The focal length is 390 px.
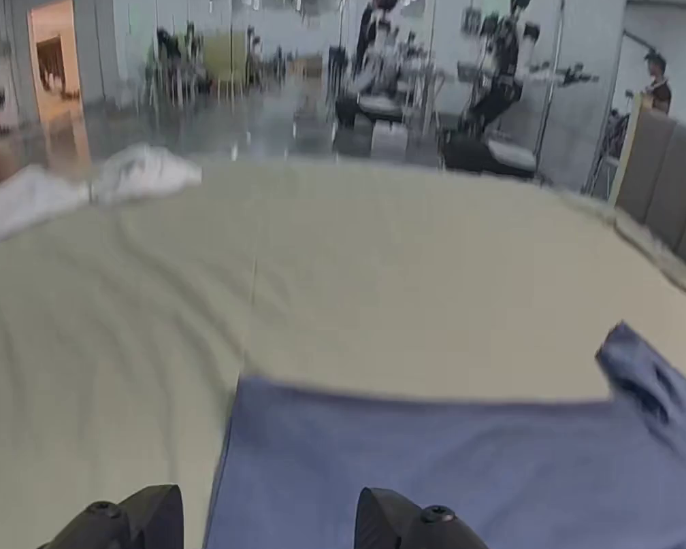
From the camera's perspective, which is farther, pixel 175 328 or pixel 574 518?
pixel 175 328

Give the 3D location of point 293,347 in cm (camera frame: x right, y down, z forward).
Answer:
(-4.9, 7.3, 37.7)

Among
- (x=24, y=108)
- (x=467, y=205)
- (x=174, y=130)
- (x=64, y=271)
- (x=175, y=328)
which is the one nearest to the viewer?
(x=175, y=328)

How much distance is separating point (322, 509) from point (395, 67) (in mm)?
4296

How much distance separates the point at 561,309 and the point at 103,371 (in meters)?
0.587

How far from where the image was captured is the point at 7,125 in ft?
15.566

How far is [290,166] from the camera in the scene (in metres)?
0.931

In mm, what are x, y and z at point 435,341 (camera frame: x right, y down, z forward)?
(103, 71, 415)

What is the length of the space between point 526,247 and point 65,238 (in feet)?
2.676

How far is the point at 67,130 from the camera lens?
4.171 m

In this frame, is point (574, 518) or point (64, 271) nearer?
point (574, 518)

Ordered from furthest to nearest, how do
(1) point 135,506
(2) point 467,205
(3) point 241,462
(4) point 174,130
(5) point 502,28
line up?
1. (4) point 174,130
2. (5) point 502,28
3. (2) point 467,205
4. (3) point 241,462
5. (1) point 135,506

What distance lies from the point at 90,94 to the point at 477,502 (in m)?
7.387

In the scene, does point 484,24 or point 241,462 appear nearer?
point 241,462

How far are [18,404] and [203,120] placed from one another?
4.580m

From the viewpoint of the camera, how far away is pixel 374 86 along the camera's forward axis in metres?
4.024

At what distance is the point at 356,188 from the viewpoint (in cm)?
82.5

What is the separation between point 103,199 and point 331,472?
714 mm

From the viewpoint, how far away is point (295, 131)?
3770 mm

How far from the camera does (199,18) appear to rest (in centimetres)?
510.6

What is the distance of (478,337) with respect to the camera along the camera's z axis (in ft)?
1.419

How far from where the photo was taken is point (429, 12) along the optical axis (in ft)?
15.370

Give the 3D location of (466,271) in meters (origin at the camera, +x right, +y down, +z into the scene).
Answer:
(0.185, -0.008, 0.565)
